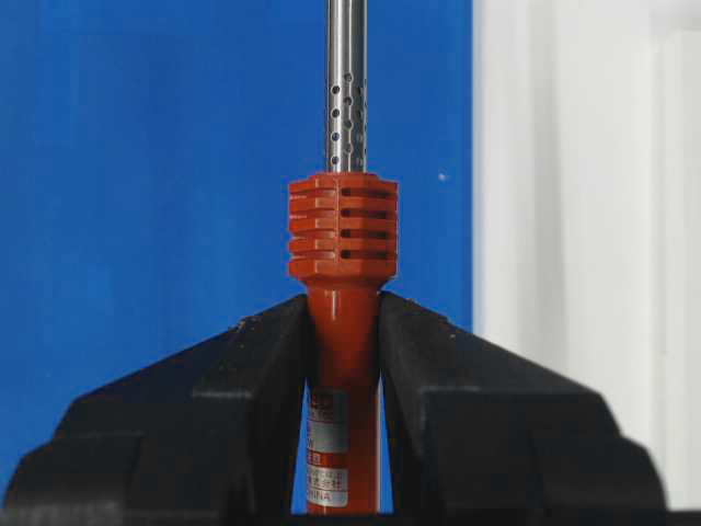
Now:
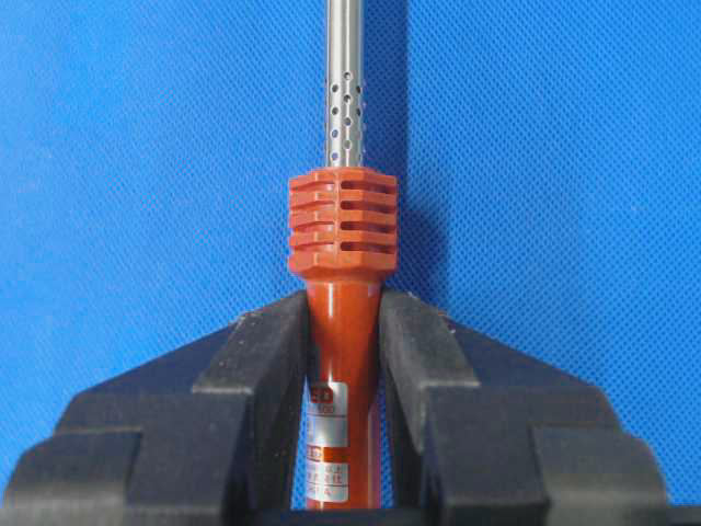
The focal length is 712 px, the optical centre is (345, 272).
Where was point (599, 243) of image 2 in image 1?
hidden
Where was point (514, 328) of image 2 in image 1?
hidden
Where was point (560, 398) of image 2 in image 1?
on the gripper
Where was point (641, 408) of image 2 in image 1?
hidden
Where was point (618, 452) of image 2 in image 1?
on the gripper
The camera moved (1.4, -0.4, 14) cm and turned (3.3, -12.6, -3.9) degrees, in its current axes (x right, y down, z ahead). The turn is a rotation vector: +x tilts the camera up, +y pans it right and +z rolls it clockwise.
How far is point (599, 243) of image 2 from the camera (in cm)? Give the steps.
In image 1: hidden, so can't triangulate
Depth by eye ≈ 16.1 cm
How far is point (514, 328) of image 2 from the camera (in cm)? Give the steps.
In image 1: hidden, so can't triangulate
Depth by eye ≈ 16.0 cm
